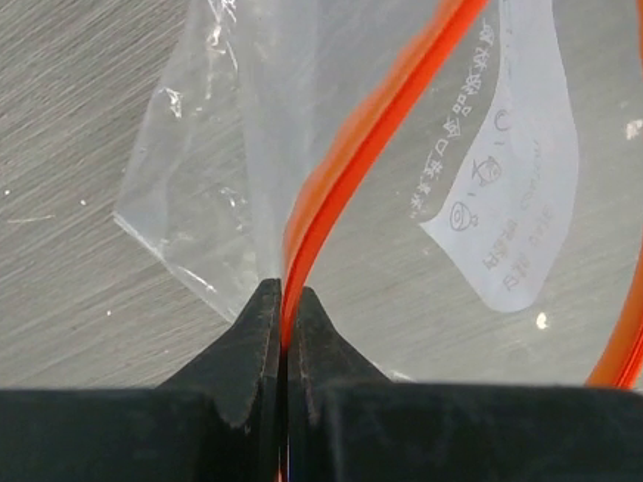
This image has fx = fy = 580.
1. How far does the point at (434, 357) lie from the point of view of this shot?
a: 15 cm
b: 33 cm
b: 33 cm
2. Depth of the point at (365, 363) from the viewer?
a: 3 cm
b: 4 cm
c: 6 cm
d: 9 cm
d: 9 cm
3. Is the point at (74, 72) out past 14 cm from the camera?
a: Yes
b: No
a: Yes
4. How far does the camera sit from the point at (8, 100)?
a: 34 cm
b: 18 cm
a: 34 cm
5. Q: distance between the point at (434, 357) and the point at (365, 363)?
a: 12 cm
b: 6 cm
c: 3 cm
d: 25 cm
d: 25 cm
